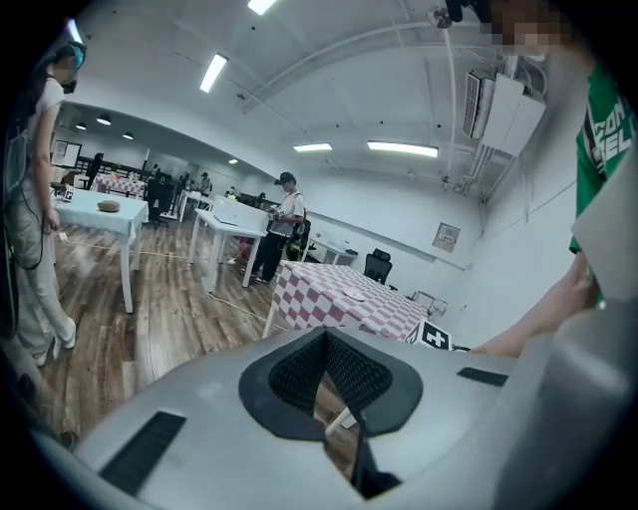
Prompt: How far off is point (407,257) from whoever took this picture?
Response: 3.14 m.

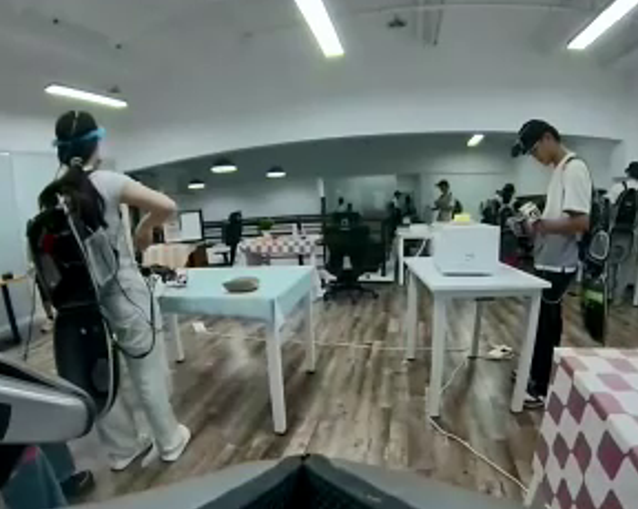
Prompt: How far off is point (342,187) from whoever took this picture?
Response: 5.49 m.

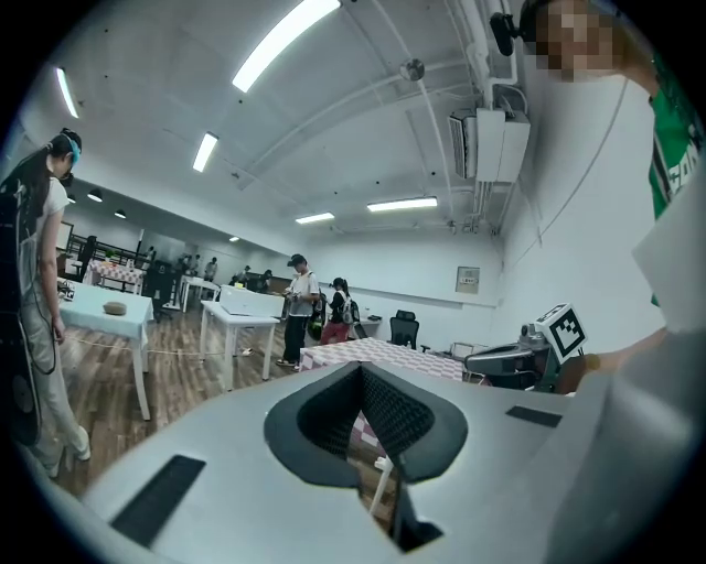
Prompt: How far off is point (245,333) from whoever took this picture?
Response: 2.93 m.

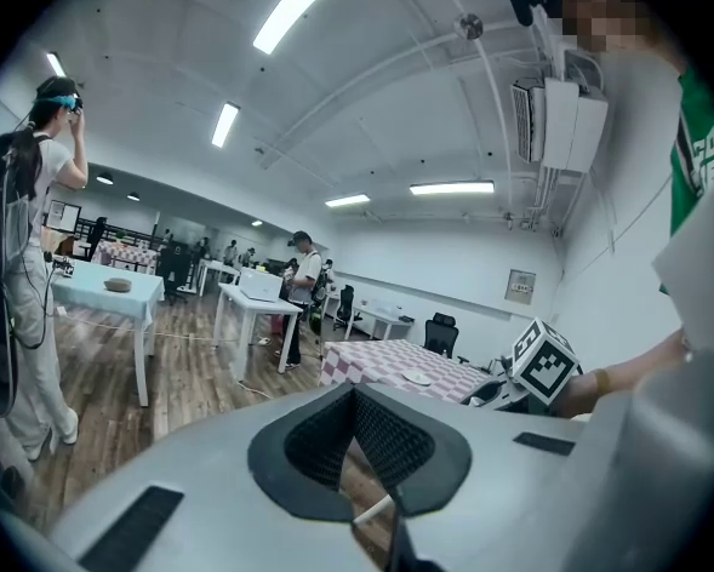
Prompt: How far off is point (397,144) from whoever took this picture?
Response: 2.43 m.

